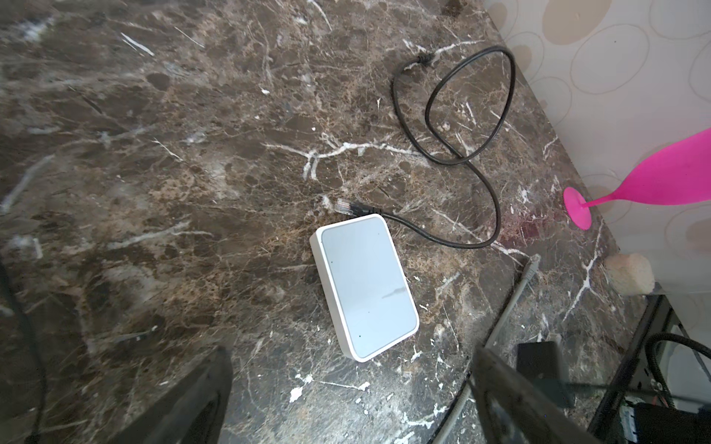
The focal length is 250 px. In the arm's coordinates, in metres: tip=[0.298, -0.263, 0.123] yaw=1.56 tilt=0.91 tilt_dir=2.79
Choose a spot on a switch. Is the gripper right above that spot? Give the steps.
Switch: at (366, 286)
Where the gripper would land: (290, 346)
Offset right in the picture ≈ 0.055 m
Offset up in the picture ≈ 0.043 m
Picture right, in the arm's axes = (cos(yaw), sin(yaw)) = (cos(1.56), sin(1.56)) = (0.011, 1.000)
Picture up, in the arm's axes = (-sin(yaw), cos(yaw)) = (-1.000, 0.011)
Move = offset right × picture right + offset up × picture up = 0.055 × (0.011, 1.000) + 0.043 × (-1.000, 0.011) = (-0.042, 0.055) m
Goal = tip + move = (0.298, -0.263) + (-0.042, 0.055) = (0.256, -0.208) m
Length of the move = √((-0.042)² + 0.055²) = 0.069 m
Lined up (within 0.02 m)? 0.069 ≥ 0.02, so no
